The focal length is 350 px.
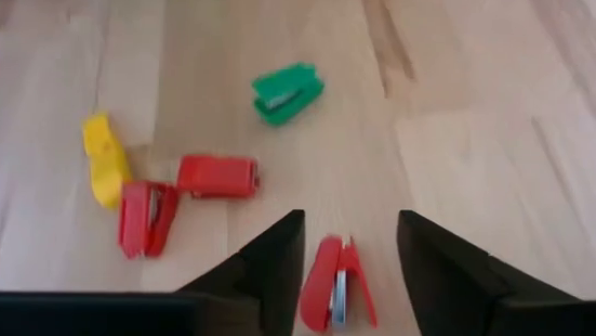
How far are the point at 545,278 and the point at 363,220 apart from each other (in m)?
0.081

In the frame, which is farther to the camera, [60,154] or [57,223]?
[60,154]

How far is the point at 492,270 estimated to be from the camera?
0.065m

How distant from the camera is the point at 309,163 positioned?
18.8cm

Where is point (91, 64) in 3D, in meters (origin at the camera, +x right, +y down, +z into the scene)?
(-0.148, -0.075, 0.258)

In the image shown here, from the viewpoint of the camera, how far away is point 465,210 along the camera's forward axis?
6.29 inches

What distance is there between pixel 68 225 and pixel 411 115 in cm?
20.5

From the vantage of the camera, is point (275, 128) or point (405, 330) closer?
point (405, 330)

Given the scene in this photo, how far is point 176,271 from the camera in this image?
0.183 meters

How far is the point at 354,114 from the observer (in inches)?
7.59

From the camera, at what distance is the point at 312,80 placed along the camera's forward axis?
19.2cm

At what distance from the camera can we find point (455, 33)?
19.7 cm

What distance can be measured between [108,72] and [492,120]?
249 millimetres

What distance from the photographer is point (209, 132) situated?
0.692 ft

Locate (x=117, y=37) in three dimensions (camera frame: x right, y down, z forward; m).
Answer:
(-0.133, -0.096, 0.264)

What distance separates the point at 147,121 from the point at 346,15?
0.143 m

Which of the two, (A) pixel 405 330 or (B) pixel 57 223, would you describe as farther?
(B) pixel 57 223

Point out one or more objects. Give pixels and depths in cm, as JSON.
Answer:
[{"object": "small red stapler", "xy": [336, 284], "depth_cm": 14.7}]
